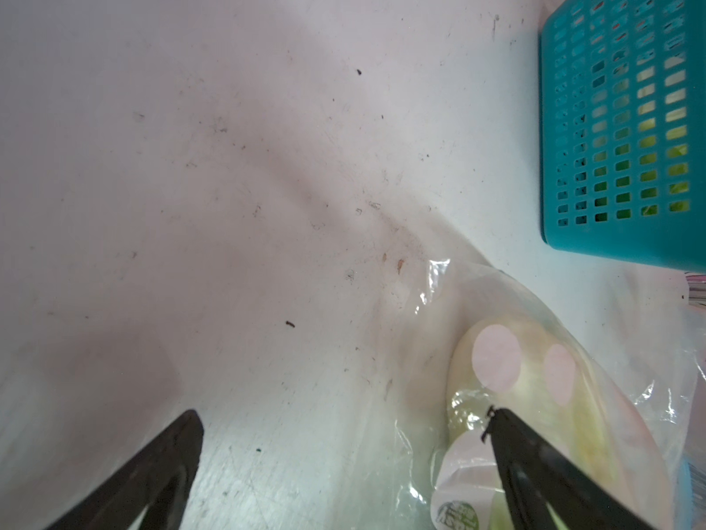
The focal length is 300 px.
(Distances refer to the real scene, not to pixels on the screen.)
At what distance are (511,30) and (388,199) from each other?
0.203 meters

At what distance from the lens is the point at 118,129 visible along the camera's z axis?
0.309 ft

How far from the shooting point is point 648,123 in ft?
0.652

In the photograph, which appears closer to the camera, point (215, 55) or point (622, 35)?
point (215, 55)

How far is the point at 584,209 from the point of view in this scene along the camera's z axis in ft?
0.786

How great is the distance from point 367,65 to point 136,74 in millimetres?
106

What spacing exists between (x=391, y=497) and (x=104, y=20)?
22.9 centimetres

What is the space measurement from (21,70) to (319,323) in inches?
4.90

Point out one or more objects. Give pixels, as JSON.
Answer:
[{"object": "zip-top bag", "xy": [530, 329]}]

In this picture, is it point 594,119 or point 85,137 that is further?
point 594,119

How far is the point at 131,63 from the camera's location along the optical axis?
0.316ft

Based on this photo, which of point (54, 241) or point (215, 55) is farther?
point (215, 55)

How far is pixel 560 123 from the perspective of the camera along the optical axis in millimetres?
250

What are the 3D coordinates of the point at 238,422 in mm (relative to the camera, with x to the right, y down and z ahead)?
(-46, 59, 118)

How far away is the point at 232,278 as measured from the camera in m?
0.116

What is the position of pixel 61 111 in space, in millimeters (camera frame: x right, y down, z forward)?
(-89, -44, 87)

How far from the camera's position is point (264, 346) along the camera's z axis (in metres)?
0.123

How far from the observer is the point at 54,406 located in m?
0.087
